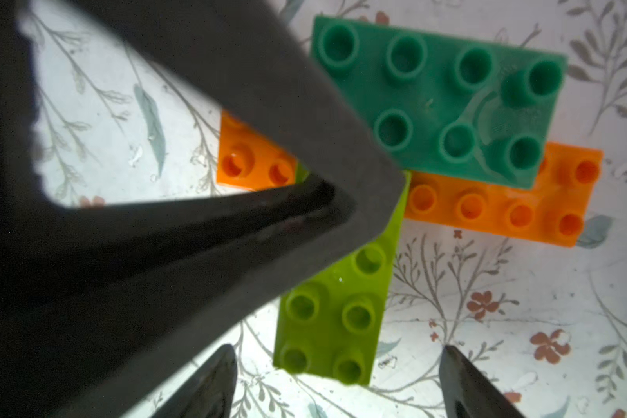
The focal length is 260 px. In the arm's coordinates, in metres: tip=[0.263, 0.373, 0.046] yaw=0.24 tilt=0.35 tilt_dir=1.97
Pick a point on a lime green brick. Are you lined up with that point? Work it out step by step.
Lime green brick: pixel (332, 316)
Where the gripper would land: (343, 322)
Gap right in the image ≈ -0.002 m
Gap up in the image ≈ 0.024 m
Image right, in the arm's axes = (cos(yaw), sin(yaw)) = (cos(0.24), sin(0.24)) = (0.971, 0.238)
Image up, in the arm's axes = (-sin(yaw), cos(yaw)) = (-0.238, 0.971)
Move = gap right × image right + gap up × image up = -0.002 × (0.971, 0.238) + 0.024 × (-0.238, 0.971) = (-0.008, 0.023) m
Target = tip + move = (0.263, 0.373) + (-0.008, 0.023) = (0.255, 0.396) m
Distance to move = √((-0.008)² + 0.023²) = 0.024 m
Lined up (within 0.02 m)? 0.024 ≥ 0.02, so no
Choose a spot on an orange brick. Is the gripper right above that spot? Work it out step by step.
Orange brick: pixel (494, 210)
Where the gripper would land: (343, 322)
Gap right in the image ≈ 0.052 m
Gap up in the image ≈ 0.052 m
Image right, in the arm's axes = (cos(yaw), sin(yaw)) = (cos(0.24), sin(0.24)) = (0.971, 0.238)
Image up, in the arm's axes = (-sin(yaw), cos(yaw)) = (-0.238, 0.971)
Move = gap right × image right + gap up × image up = 0.052 × (0.971, 0.238) + 0.052 × (-0.238, 0.971) = (0.038, 0.063) m
Target = tip + move = (0.263, 0.373) + (0.038, 0.063) = (0.301, 0.436) m
Distance to move = √(0.038² + 0.063²) = 0.074 m
Lined up (within 0.02 m)? 0.074 ≥ 0.02, so no
